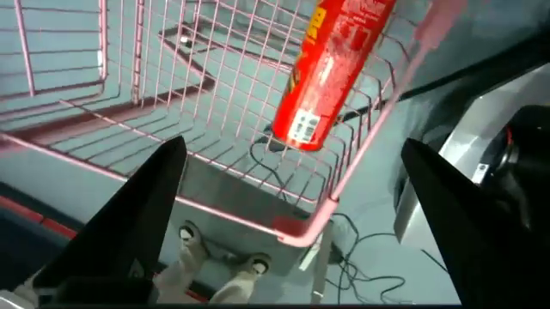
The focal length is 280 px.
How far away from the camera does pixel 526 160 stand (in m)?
0.72

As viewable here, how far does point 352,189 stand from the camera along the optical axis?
113.3 cm

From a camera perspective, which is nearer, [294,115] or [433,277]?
[294,115]

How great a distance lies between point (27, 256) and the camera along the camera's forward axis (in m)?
1.49

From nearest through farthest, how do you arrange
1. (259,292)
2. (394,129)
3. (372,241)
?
(394,129)
(372,241)
(259,292)

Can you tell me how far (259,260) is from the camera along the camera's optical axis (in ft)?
4.69

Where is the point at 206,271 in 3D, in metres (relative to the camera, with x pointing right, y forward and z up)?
(-0.393, 1.606, -0.651)

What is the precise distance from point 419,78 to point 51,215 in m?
2.05

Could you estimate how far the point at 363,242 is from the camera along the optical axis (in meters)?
1.25

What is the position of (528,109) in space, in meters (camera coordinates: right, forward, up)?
(0.586, 0.656, 0.111)

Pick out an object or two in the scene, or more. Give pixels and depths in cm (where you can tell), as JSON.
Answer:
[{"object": "long red can", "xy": [331, 73], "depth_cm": 28.1}, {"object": "pink wire cart", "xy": [308, 230]}]

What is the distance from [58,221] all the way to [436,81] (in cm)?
204.9

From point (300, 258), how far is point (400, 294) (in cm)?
49.8

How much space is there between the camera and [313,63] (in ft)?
0.93

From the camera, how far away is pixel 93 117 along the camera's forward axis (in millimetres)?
434

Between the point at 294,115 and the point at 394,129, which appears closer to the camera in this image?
the point at 294,115

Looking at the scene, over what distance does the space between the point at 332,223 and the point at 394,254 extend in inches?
12.29

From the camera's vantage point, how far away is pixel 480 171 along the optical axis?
75.9 centimetres
